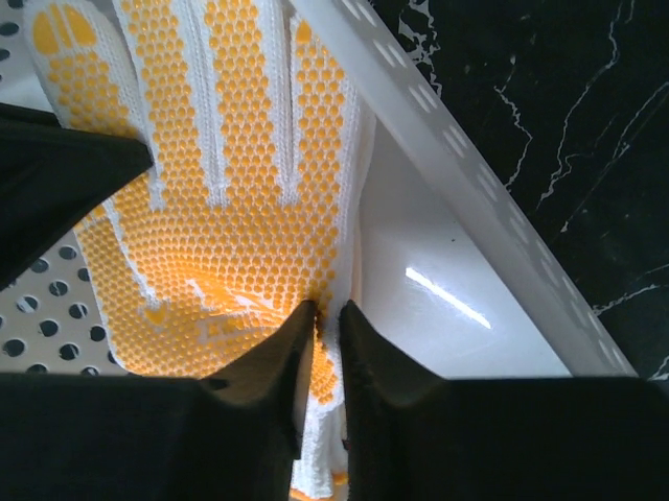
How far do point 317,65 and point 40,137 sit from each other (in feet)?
0.306

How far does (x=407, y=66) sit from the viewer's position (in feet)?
0.449

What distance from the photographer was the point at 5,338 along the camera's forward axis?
7.02 inches

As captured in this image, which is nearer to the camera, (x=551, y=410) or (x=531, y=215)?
(x=551, y=410)

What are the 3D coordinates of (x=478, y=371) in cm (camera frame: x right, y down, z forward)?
(6.1, 5.0, 17.5)

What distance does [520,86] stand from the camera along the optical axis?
130 mm

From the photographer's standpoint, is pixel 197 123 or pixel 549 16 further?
pixel 197 123

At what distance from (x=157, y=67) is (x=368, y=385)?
130 mm

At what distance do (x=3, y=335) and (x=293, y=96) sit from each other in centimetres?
16.5

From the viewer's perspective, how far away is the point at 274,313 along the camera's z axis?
0.153m

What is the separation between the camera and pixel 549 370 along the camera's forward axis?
0.162 metres

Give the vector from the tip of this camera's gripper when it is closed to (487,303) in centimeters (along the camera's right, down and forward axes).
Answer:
(6.2, -0.1, 1.2)

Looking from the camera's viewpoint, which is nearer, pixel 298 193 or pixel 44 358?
pixel 298 193

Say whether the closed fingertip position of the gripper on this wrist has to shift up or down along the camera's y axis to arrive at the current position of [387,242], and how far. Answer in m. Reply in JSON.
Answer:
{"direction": "up", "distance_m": 0.025}

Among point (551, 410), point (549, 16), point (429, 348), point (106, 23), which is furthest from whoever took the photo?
point (429, 348)

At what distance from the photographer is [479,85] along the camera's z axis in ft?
0.439

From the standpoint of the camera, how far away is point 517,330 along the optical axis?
0.161 meters

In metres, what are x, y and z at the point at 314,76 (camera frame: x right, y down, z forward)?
(-0.006, -0.055, 0.125)

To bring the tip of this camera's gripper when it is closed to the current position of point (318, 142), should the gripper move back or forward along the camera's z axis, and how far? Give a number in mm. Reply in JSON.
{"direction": "back", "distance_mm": 18}

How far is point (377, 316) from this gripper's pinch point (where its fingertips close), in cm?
4.0

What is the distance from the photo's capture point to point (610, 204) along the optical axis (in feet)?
0.439

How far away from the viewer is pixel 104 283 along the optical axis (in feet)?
0.571

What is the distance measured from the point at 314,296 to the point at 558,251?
0.291ft

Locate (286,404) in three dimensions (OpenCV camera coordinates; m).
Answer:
(-0.008, 0.025, 0.068)

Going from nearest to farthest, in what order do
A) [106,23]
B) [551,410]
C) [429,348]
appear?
[551,410], [106,23], [429,348]

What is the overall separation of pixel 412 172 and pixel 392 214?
1.8cm
